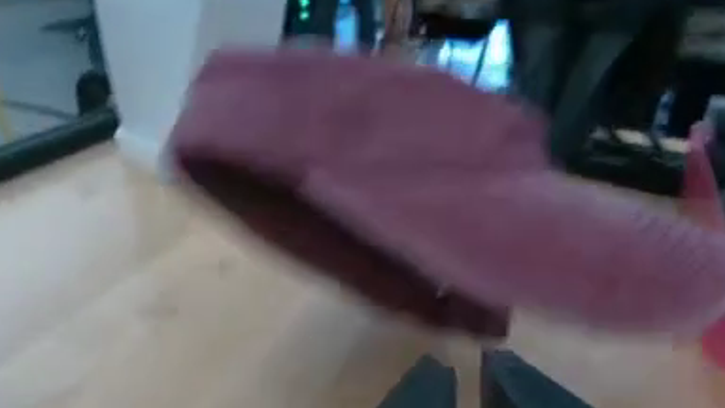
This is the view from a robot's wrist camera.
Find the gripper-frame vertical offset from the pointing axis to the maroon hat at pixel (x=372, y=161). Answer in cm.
up: 2.2 cm
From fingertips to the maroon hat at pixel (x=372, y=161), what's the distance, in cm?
8.3 cm
